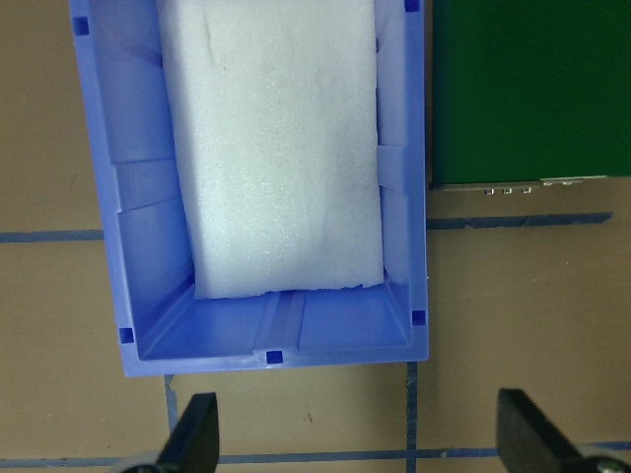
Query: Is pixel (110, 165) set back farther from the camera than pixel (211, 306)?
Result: No
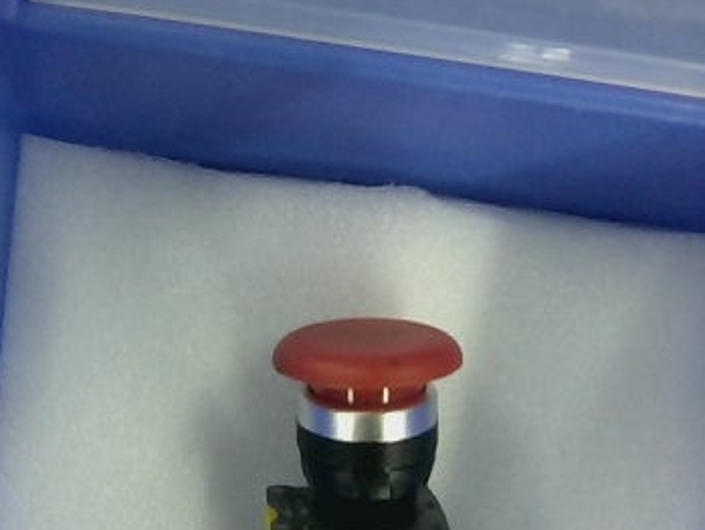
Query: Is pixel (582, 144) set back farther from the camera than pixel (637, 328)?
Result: No
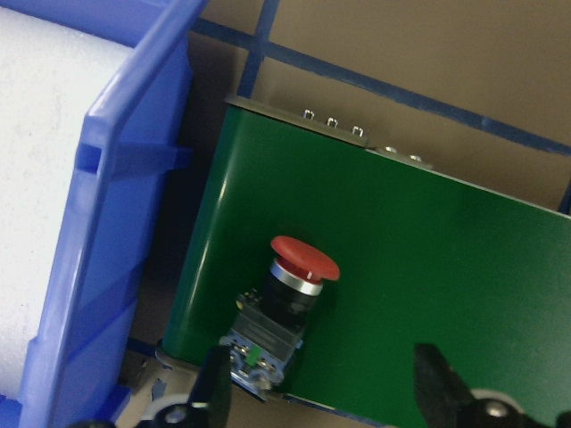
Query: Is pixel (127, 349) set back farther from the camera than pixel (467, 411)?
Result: Yes
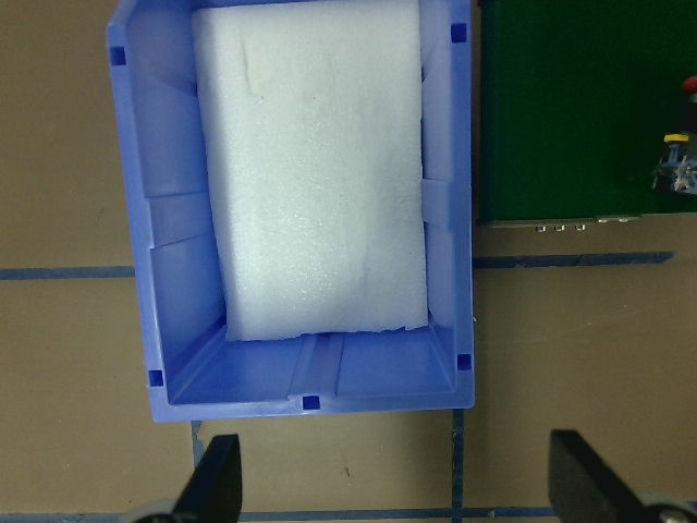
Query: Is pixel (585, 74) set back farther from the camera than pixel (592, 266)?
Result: No
